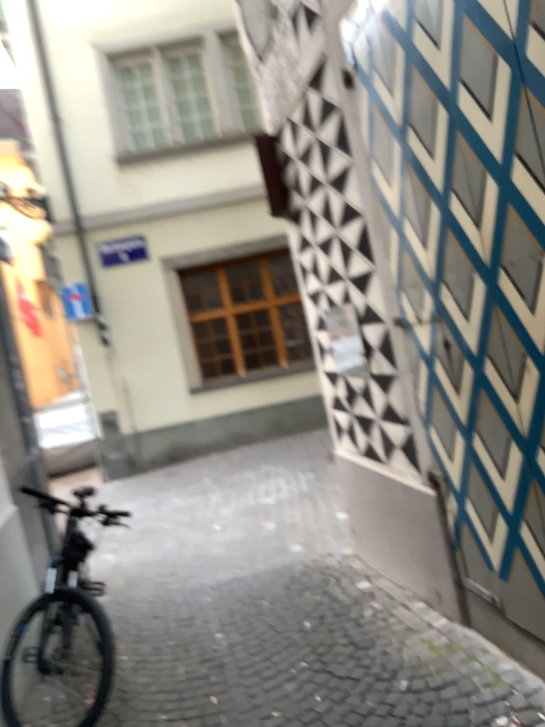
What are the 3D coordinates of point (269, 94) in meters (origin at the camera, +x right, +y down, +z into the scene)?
(-0.02, -1.69, 3.88)

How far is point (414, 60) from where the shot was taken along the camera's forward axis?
2193 mm

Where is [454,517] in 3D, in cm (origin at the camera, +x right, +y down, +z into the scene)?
(80, 69, 273)

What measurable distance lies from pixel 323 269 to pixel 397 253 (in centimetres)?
104

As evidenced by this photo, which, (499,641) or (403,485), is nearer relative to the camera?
(499,641)

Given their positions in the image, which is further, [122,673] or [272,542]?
[272,542]

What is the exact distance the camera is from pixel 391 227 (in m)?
2.67

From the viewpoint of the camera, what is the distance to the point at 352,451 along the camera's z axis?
382cm

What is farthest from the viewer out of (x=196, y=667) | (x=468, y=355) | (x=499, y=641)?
(x=196, y=667)

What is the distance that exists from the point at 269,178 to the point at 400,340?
1.85 meters

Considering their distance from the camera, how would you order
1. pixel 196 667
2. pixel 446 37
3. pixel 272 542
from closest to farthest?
1. pixel 446 37
2. pixel 196 667
3. pixel 272 542

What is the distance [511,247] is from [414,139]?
26.3 inches

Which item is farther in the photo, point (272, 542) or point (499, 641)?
point (272, 542)

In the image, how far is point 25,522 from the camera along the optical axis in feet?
12.1

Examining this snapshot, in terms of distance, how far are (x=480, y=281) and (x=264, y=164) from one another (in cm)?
247

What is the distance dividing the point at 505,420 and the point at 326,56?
1.95 meters

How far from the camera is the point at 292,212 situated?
3975 mm

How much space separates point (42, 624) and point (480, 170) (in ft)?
8.40

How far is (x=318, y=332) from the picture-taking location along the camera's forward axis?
400 cm

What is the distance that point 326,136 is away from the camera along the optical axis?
10.4 ft

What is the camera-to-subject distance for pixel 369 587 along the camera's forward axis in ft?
11.7

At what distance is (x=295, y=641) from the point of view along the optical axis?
10.3ft

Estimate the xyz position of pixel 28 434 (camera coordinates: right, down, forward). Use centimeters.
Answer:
(-192, 57, 480)
